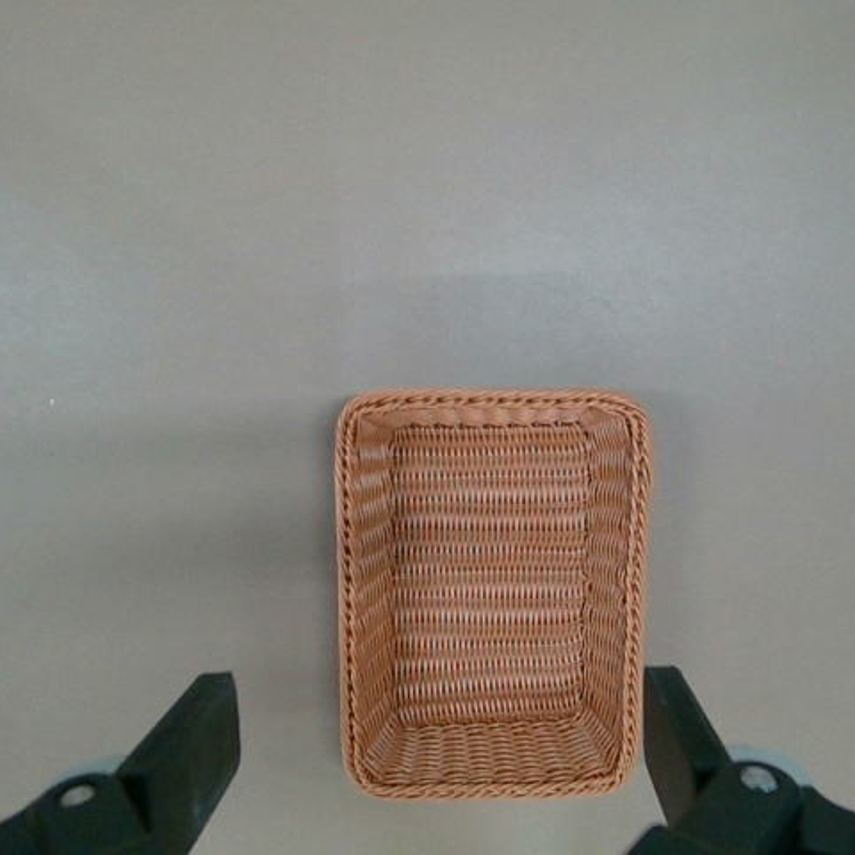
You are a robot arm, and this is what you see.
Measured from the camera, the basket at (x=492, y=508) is 59.1 cm away.
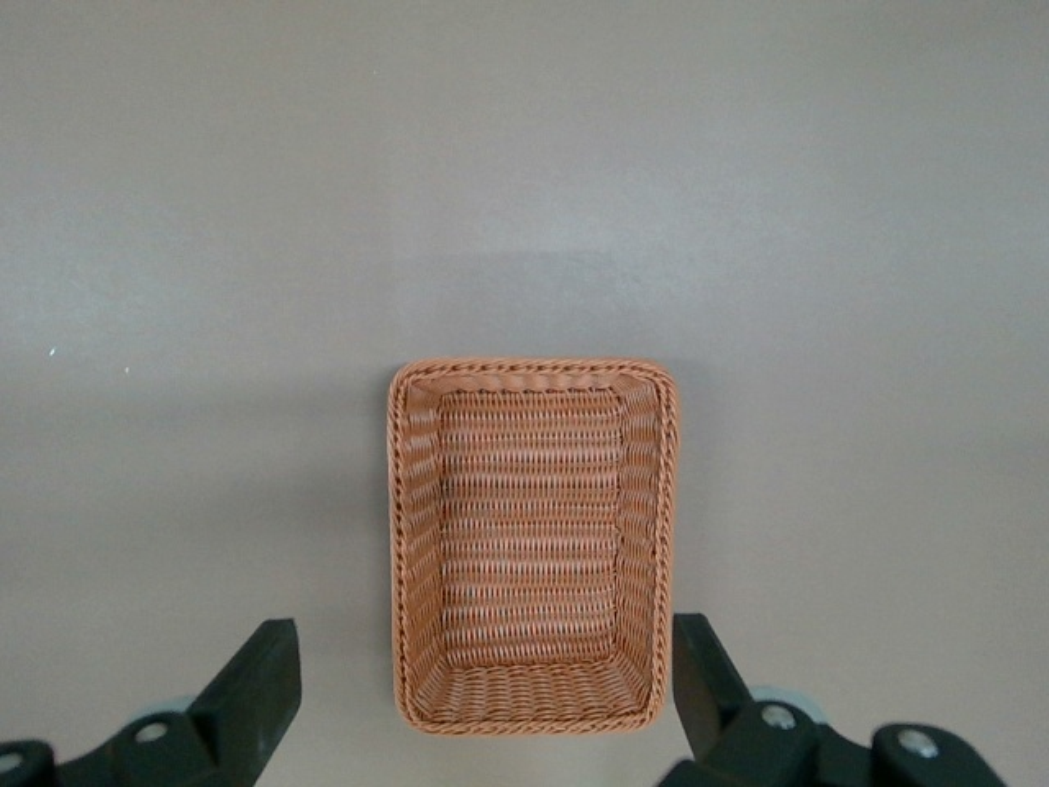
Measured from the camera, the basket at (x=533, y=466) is 59.1 cm away.
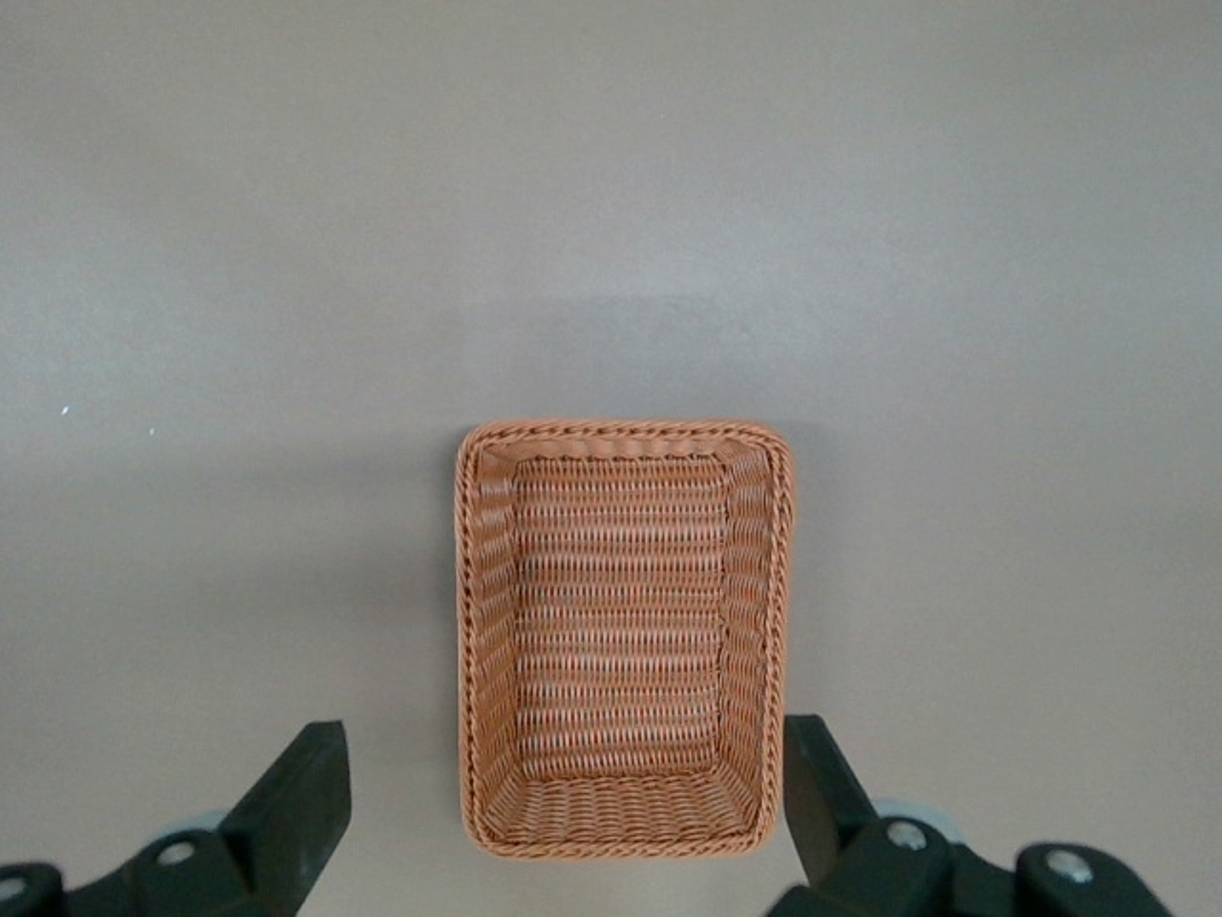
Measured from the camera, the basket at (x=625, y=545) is 59.2 cm away.
